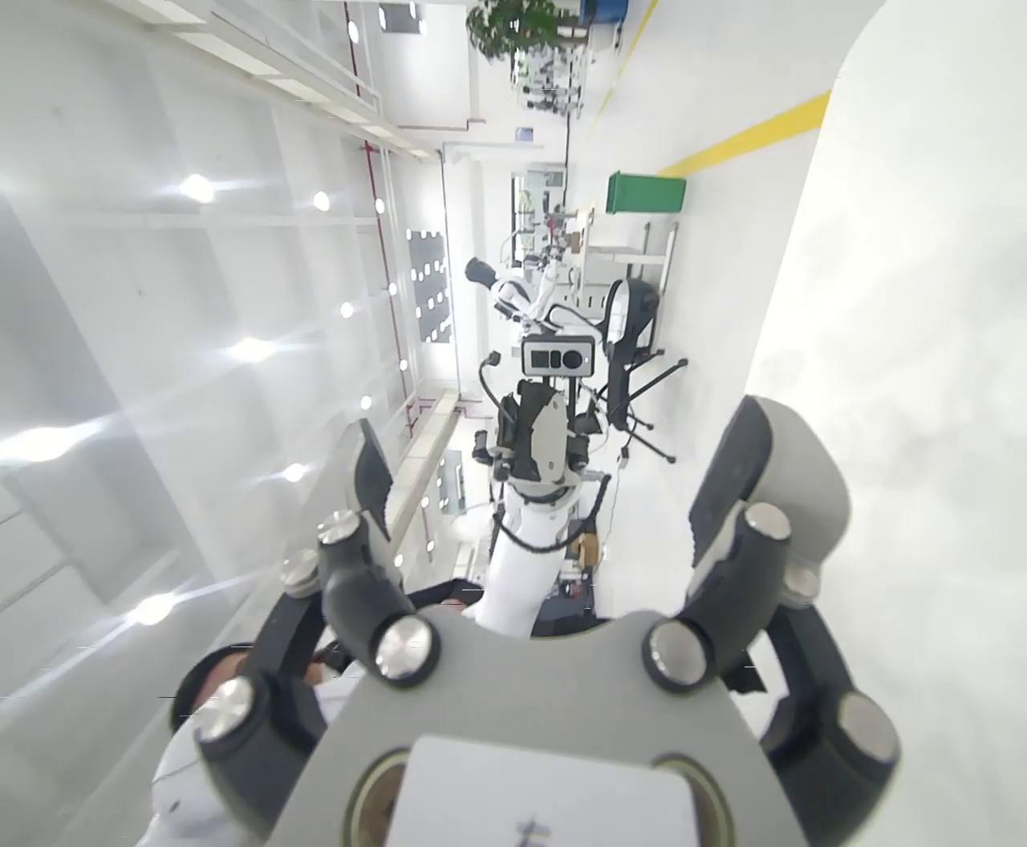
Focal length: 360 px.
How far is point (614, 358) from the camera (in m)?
2.669
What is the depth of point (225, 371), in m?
3.975
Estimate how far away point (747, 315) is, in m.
1.590
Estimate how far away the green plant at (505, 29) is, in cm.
429.2
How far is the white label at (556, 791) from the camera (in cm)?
4.3
